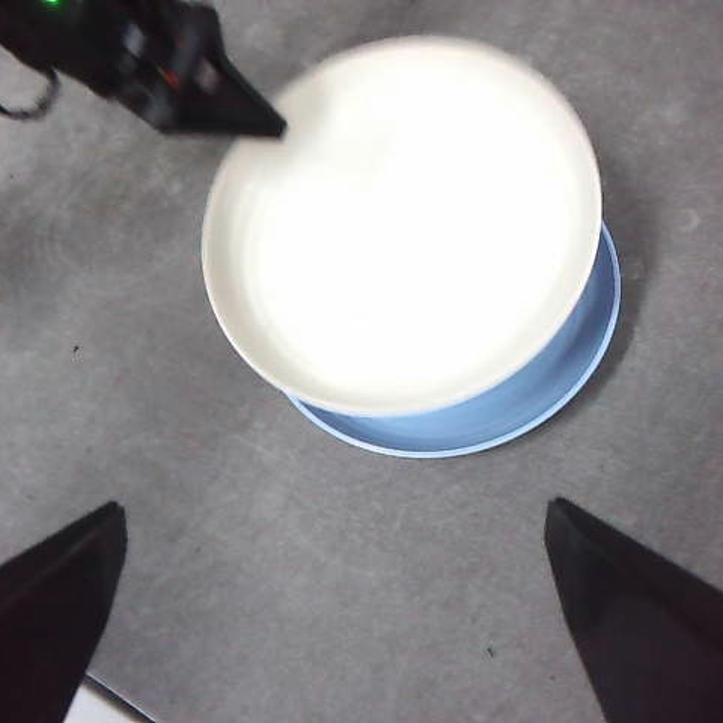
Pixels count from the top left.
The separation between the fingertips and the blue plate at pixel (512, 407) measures 24.8 cm.
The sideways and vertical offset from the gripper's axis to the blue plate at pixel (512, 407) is 9.2 cm right and 7.9 cm down.
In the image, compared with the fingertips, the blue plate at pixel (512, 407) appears higher.
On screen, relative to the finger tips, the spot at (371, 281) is higher.
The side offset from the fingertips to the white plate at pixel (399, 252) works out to 3.5 cm right.
